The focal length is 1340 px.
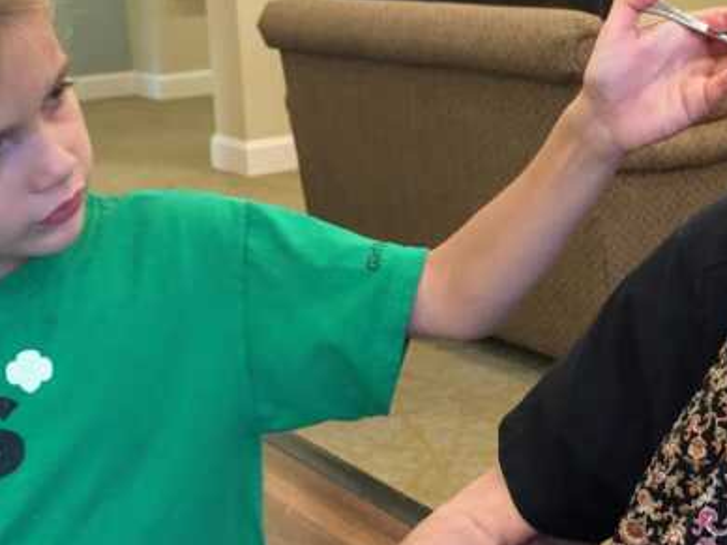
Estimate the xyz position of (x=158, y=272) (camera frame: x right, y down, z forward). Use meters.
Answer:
(-0.16, 0.00, 1.06)

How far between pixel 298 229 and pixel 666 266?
293 mm

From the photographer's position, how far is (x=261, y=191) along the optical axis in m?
5.43

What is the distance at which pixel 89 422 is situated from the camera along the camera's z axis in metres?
1.04

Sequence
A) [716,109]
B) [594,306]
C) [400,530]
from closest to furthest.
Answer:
1. [716,109]
2. [400,530]
3. [594,306]

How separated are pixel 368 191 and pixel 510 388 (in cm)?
84

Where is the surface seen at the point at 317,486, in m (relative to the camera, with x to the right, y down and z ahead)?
(-0.09, 0.44, 2.85)

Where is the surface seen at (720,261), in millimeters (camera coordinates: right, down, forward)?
(275, -8, 1024)

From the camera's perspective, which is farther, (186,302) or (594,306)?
(594,306)

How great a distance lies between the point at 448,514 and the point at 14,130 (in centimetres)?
46

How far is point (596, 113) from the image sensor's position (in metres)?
1.00

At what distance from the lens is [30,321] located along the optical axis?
103 cm

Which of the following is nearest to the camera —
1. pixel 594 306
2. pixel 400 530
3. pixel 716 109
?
pixel 716 109

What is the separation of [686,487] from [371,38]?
2.69 m

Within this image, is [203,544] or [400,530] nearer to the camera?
[203,544]

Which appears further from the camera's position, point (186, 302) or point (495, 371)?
point (495, 371)

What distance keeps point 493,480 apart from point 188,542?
0.25 metres

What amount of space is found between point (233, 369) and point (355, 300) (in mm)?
115

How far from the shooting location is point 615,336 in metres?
1.07

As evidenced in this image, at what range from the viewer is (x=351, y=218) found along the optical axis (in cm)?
399

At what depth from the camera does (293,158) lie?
5.95m

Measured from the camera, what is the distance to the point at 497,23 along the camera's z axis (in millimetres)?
3088

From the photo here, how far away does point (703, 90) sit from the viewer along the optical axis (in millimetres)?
977
